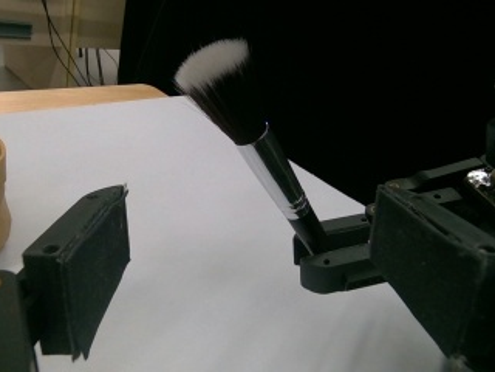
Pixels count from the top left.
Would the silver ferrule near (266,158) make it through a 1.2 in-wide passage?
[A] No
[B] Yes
B
